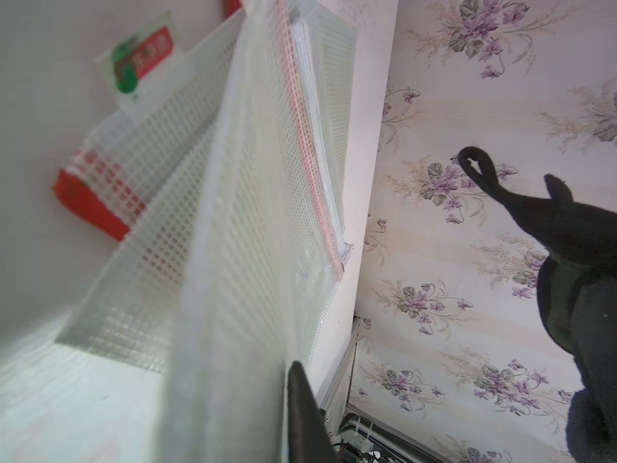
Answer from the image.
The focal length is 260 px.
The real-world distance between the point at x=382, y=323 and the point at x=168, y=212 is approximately 25 in.
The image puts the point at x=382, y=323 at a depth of 25 in.
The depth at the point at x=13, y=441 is 3 in.
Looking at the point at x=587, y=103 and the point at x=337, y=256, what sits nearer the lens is the point at x=337, y=256.
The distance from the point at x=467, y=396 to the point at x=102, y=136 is 30 in.
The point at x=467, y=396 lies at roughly 23 in from the camera.
